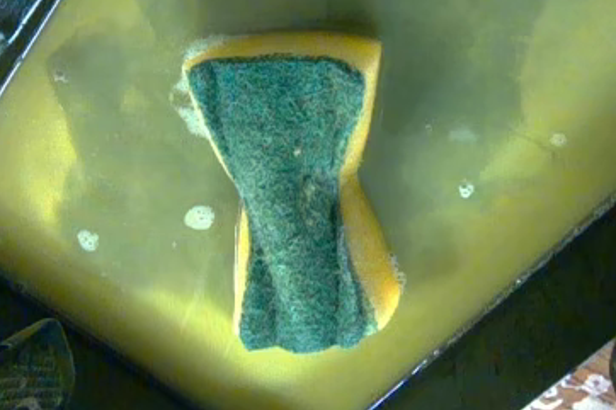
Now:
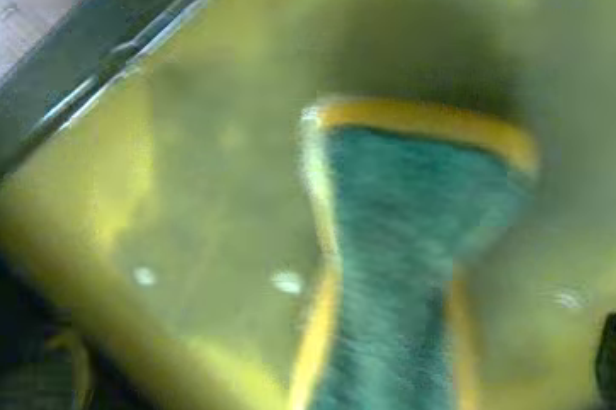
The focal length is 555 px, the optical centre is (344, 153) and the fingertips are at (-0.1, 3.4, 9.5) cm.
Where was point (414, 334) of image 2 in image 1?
[315, 239]
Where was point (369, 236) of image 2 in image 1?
[250, 156]
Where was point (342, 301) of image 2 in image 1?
[249, 222]
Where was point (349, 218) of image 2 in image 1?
[229, 144]
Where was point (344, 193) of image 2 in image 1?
[218, 122]
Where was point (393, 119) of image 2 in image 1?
[244, 49]
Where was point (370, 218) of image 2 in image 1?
[246, 140]
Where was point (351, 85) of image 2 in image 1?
[221, 32]
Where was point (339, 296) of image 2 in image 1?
[246, 219]
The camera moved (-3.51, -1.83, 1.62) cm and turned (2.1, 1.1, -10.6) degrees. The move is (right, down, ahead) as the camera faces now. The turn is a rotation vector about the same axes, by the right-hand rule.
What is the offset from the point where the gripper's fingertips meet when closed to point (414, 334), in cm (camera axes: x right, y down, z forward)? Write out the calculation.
Same point in image 1: (315, 239)
Lens distortion: small
Corrected for the turn = (315, 239) rotated by (-2.1, -1.1, 10.6) degrees = (287, 252)
Parallax in x = 287 - 414 = -127 px
Pixels from centre = 287 - 344 = -57 px
Depth = (focal length × move right - pixels from centre × move ahead) / parallax = (555 × (-3.51) - (-57) × 1.62) / (-127) = (-1948.05 - (-92.34)) / (-127) = -1855.71 / (-127) = 14.6 cm
Right of the camera = (x - centre x) × depth / focal length = (414 - 344) × 14.6 / 555 = 1.8 cm
Down from the camera = (y - centre y) × depth / focal length = (334 - 153) × 14.6 / 555 = 4.8 cm
Offset = (right, down, depth) - fingertips = (1.8, 4.8, 14.6) - (-0.1, 3.4, 9.5) = (1.9, 1.4, 5.1) cm
Would closing now pinch that exact spot? no
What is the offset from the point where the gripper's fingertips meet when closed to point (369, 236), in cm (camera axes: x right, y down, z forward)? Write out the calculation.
Same point in image 1: (250, 156)
Lens distortion: small
Corrected for the turn = (250, 156) rotated by (-2.1, -1.1, 10.6) degrees = (238, 158)
Parallax in x = 238 - 369 = -131 px
Pixels from centre = 238 - 344 = -106 px
Depth = (focal length × move right - pixels from centre × move ahead) / parallax = (555 × (-3.51) - (-106) × 1.62) / (-131) = (-1948.05 - (-171.72)) / (-131) = -1776.33 / (-131) = 13.6 cm
Right of the camera = (x - centre x) × depth / focal length = (369 - 344) × 13.6 / 555 = 0.6 cm
Down from the camera = (y - centre y) × depth / focal length = (236 - 153) × 13.6 / 555 = 2.0 cm
Offset = (right, down, depth) - fingertips = (0.6, 2.0, 13.6) - (-0.1, 3.4, 9.5) = (0.7, -1.4, 4.1) cm
Would closing now pinch that exact spot? no
